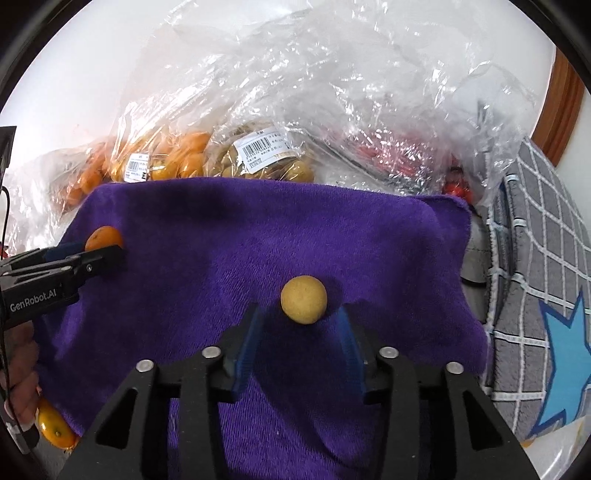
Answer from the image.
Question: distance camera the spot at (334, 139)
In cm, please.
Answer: 17.3

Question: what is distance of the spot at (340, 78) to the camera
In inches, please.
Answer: 6.4

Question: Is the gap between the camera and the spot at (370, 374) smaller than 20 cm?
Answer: yes

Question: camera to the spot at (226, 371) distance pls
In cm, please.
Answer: 7.0

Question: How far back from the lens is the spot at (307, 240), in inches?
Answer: 6.2

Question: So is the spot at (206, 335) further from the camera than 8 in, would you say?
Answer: no

